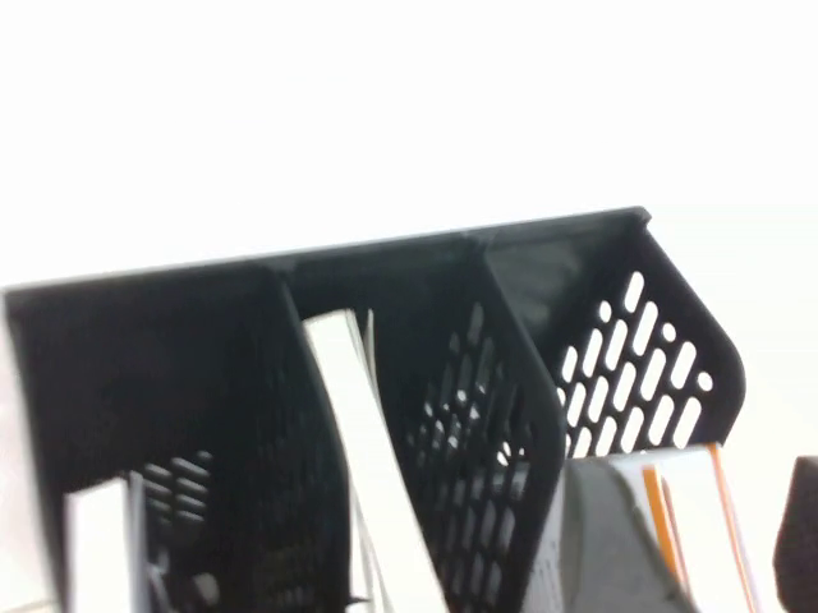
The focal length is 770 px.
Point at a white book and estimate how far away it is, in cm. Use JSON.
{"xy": [410, 584], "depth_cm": 21.5}
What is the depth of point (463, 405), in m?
0.344
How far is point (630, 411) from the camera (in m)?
0.372
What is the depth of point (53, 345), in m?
0.252
